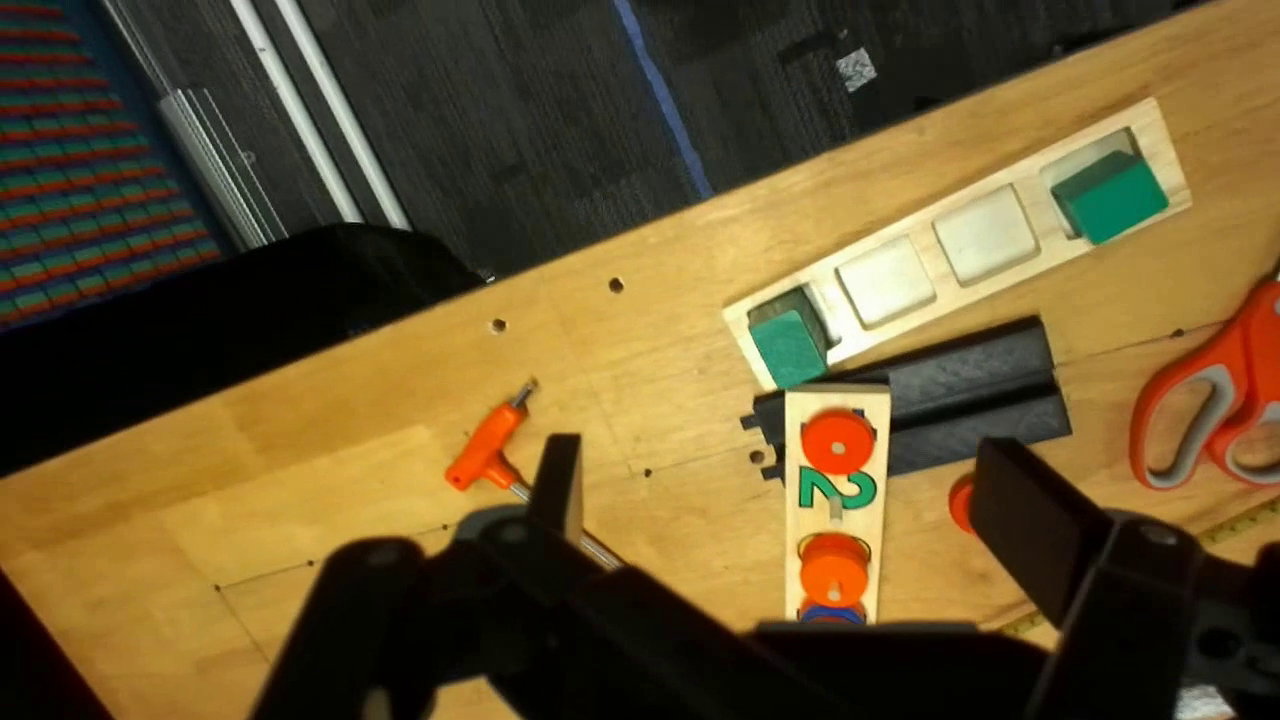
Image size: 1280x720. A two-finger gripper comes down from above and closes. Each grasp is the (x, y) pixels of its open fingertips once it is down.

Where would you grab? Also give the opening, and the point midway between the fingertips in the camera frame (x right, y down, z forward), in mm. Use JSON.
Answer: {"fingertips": [[899, 191], [963, 320]], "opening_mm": 76, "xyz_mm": [147, -54, 372]}

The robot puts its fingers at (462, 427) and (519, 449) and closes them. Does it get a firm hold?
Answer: Yes

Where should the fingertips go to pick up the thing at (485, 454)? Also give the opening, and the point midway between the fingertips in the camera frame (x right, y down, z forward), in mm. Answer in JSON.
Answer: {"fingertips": [[457, 425], [532, 443]], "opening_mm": 52, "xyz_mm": [-96, 46, 473]}

